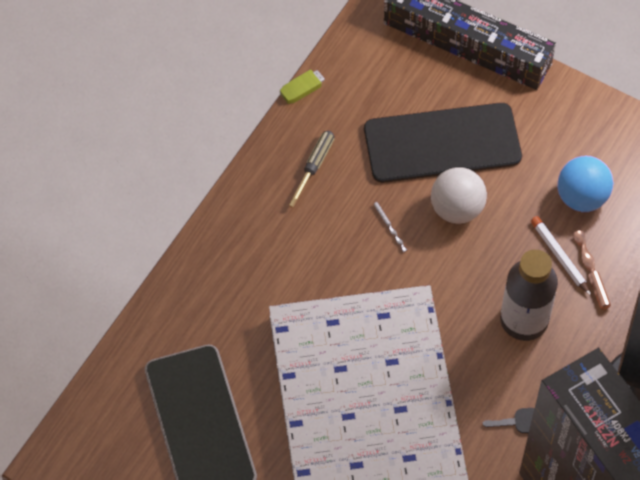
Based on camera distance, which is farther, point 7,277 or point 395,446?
point 7,277

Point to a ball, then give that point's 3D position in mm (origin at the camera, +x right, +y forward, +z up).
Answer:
[585,183], at (268, 1940, 57)

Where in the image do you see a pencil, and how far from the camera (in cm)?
(559, 253), 195.1 cm

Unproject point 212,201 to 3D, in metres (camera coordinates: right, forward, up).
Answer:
(-0.112, 1.991, 0.040)

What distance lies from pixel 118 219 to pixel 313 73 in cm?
90.1

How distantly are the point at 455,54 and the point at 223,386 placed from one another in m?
0.463

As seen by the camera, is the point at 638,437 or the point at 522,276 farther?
the point at 522,276

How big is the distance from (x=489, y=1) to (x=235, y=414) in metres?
1.383

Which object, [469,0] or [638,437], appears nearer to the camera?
[638,437]

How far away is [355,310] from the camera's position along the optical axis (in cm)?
190.6

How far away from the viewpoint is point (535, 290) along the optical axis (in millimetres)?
1832

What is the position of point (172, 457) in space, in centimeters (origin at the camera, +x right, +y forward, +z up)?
(-14.2, 184.6, -20.9)

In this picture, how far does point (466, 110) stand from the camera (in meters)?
2.034

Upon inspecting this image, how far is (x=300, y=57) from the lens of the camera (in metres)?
3.033

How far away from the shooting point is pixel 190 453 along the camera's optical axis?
72.76 inches

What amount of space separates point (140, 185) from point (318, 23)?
403mm

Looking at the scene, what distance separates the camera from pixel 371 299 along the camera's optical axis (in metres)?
1.912

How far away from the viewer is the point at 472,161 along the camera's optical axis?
6.576 feet

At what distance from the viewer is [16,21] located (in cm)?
306.7
